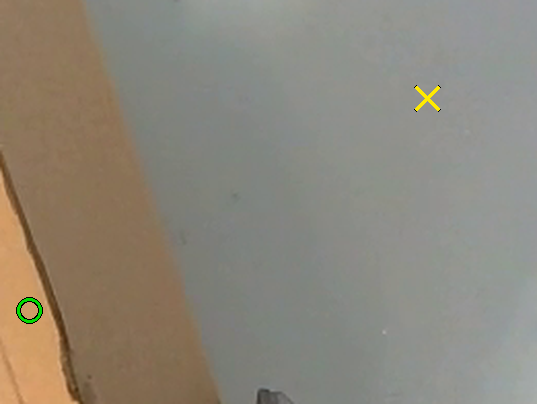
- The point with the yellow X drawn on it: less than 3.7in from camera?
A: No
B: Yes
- A
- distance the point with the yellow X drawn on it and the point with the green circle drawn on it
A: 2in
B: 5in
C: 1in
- B
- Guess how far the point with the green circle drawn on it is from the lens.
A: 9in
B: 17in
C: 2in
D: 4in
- A
